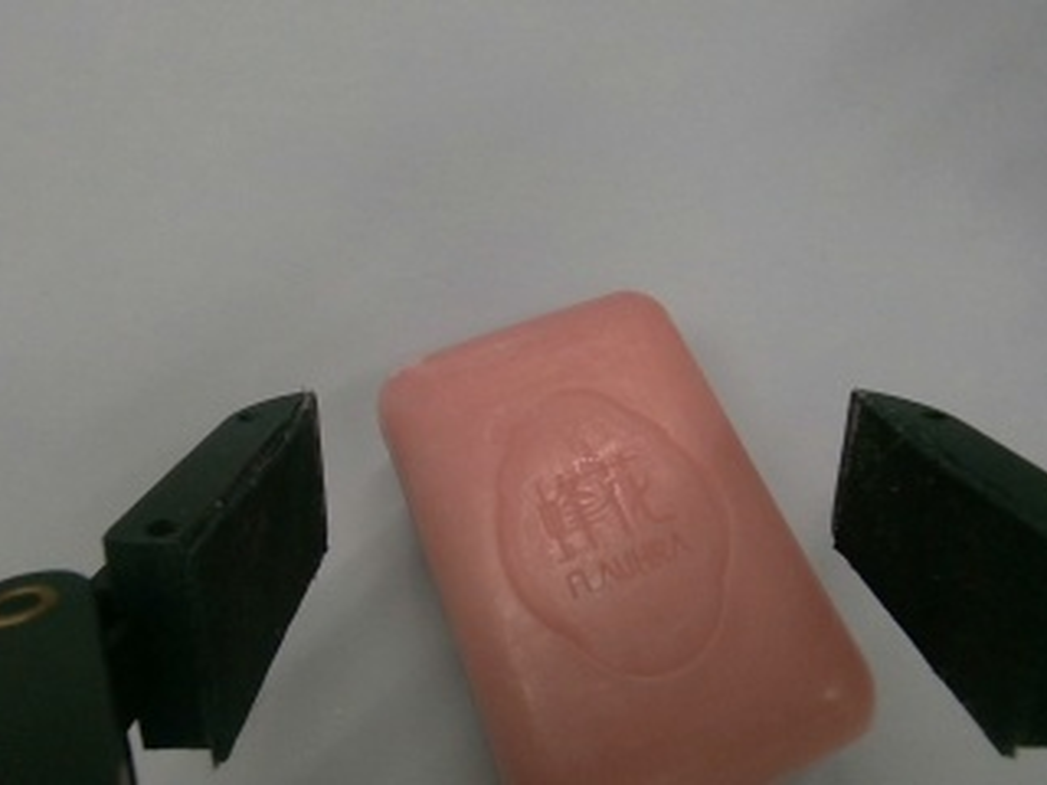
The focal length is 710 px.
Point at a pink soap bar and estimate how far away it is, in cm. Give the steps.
Pixel: (662, 662)
Edges: (454, 617), (773, 508)
Apparent span = sqrt((773 - 454)^2 + (617 - 508)^2) = 337 px
Real span: about 4.9 cm
Depth = focal length * real span / apparent span = 710 * 4.9 / 337 = 10.3 cm
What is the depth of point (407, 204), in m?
0.164
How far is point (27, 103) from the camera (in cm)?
17.9
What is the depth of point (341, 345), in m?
0.148
